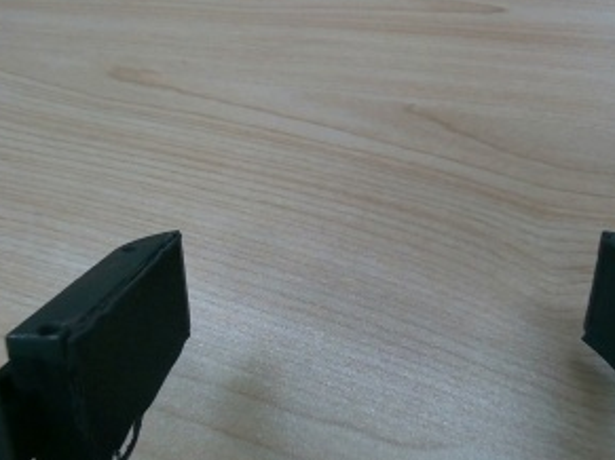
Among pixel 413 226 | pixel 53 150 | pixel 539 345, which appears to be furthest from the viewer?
pixel 53 150

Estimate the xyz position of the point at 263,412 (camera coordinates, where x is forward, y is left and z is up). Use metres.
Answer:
(0.109, 0.010, -0.043)

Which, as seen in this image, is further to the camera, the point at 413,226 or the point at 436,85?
the point at 436,85

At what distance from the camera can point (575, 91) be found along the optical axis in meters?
0.14

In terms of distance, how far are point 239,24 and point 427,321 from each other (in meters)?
0.14

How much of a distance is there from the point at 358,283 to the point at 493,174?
52 millimetres

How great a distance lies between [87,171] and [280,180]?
0.07 meters

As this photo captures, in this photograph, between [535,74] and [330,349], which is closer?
[330,349]

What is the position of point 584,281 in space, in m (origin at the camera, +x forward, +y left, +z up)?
(0.109, -0.070, -0.013)

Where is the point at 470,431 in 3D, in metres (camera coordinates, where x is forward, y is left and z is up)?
(0.098, -0.036, -0.044)

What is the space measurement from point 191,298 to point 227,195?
0.03 metres

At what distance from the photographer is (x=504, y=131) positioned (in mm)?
137

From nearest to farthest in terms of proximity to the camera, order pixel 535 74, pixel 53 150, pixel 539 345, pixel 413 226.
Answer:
pixel 539 345 → pixel 413 226 → pixel 535 74 → pixel 53 150

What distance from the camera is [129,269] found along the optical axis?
7.7 centimetres

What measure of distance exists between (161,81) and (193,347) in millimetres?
107

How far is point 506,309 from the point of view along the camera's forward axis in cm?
11.0

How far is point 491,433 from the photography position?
97 millimetres

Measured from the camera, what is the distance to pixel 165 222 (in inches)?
5.63

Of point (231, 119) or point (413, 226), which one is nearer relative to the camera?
point (413, 226)

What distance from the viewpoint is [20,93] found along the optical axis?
0.19 meters

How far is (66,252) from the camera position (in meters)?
0.14

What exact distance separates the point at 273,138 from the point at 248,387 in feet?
0.26

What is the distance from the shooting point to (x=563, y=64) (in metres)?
0.15
